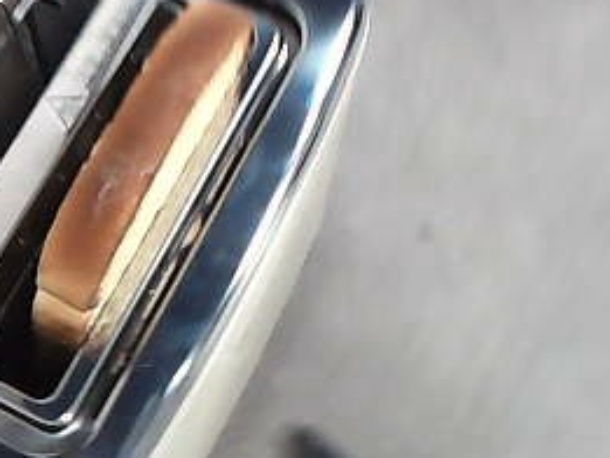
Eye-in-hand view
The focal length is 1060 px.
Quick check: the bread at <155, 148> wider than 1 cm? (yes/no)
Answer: Yes
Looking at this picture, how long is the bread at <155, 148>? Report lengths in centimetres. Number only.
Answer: 11.9
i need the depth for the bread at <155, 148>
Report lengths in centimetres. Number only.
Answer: 31.9
